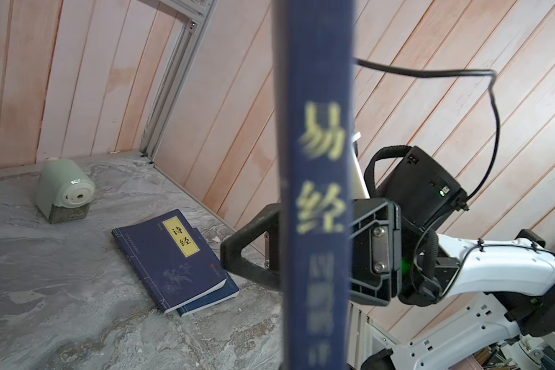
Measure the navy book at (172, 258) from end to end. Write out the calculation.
Real span ≈ 18.2 cm
Edges: (148, 220), (198, 298)
Span in the image = √((198 − 148)² + (298 − 220)²) = 93 px
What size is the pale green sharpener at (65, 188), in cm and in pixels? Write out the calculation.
Real span ≈ 9.9 cm
Edges: (58, 222), (72, 161)
Span in the image = √((72 − 58)² + (222 − 161)²) = 63 px
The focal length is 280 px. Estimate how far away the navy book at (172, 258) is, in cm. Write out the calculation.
Depth = focal length × real span ÷ span in the image = 280 × 18.2 ÷ 93 = 54.8 cm
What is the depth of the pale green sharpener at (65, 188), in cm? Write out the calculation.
Depth = focal length × real span ÷ span in the image = 280 × 9.9 ÷ 63 = 44.0 cm
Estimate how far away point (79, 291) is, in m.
0.417
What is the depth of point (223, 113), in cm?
74.7
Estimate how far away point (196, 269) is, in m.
0.535
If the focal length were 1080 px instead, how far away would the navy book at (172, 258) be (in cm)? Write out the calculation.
Depth = focal length × real span ÷ span in the image = 1080 × 18.2 ÷ 93 = 211.4 cm
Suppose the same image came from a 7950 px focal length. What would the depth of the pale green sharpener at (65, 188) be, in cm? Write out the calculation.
Depth = focal length × real span ÷ span in the image = 7950 × 9.9 ÷ 63 = 1249.3 cm
